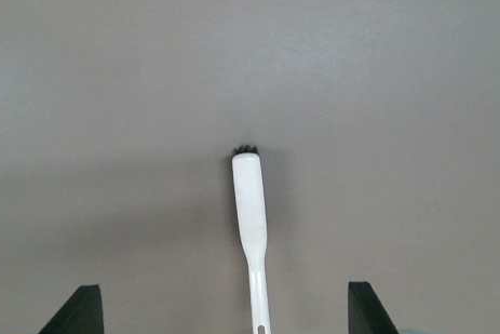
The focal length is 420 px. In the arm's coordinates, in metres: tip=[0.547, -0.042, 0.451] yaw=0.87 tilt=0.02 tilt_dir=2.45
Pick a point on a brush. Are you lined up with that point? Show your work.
Brush: at (248, 192)
Going straight down, the gripper lands at: (242, 153)
Offset right in the image ~ 0.007 m
Offset up in the image ~ -0.054 m
Image right, in the arm's axes = (cos(yaw), sin(yaw)) = (cos(0.87), sin(0.87)) = (0.645, 0.764)
Image up, in the arm's axes = (-sin(yaw), cos(yaw)) = (-0.764, 0.645)
Move = offset right * image right + offset up * image up = 0.007 * (0.645, 0.764) + (-0.054) * (-0.764, 0.645) = (0.046, -0.029) m
New position = tip + move = (0.547, -0.042) + (0.046, -0.029) = (0.593, -0.071) m
Distance to move = sqrt(0.046**2 + (-0.029)**2) = 0.054 m
Lined up (within 0.02 m)? 0.054 >= 0.02, so no
